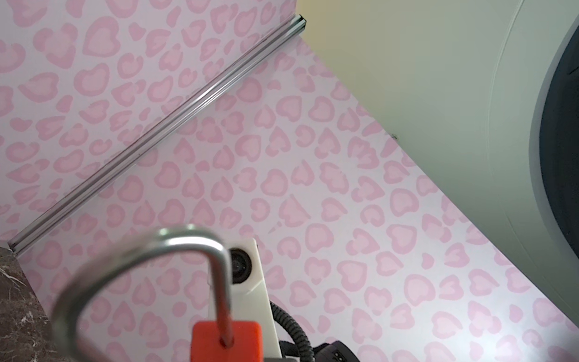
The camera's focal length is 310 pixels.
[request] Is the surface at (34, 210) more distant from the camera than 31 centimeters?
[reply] yes
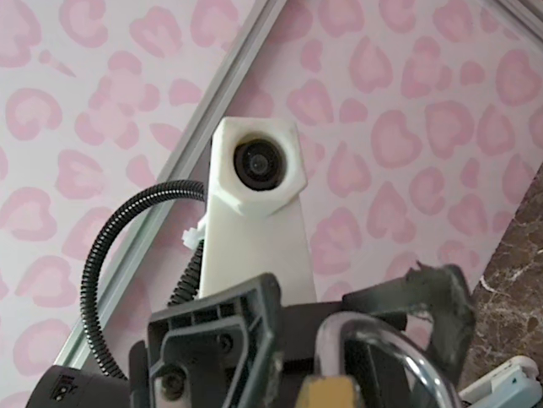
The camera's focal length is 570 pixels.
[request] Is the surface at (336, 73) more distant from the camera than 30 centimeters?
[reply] yes
